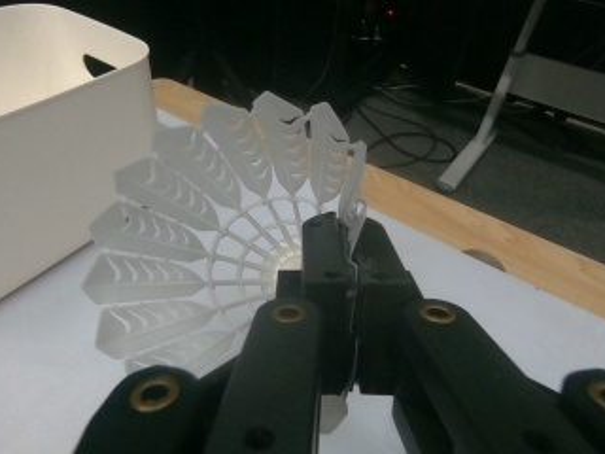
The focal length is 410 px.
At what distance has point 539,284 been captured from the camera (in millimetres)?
404

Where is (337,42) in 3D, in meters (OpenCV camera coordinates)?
(0.122, -0.646, 1.436)

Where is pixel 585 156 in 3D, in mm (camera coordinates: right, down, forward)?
(1167, -293, 1698)

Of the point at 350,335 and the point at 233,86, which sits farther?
the point at 233,86

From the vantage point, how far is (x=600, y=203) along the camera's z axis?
4.880ft

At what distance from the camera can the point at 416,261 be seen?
0.387 metres

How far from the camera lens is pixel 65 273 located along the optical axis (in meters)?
0.346

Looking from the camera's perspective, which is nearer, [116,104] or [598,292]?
[116,104]

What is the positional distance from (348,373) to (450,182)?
1.481 meters

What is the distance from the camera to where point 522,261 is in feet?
1.390

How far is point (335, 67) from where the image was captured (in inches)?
60.23

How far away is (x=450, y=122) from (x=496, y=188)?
1.488 ft

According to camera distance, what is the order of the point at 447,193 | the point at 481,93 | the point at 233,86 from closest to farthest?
the point at 447,193 → the point at 233,86 → the point at 481,93

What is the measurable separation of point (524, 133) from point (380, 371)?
6.606ft

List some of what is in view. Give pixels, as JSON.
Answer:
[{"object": "shuttlecock", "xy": [220, 227]}]

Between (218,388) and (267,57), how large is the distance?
1.610m

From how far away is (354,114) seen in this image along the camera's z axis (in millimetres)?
1827

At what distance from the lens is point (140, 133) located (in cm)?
35.0
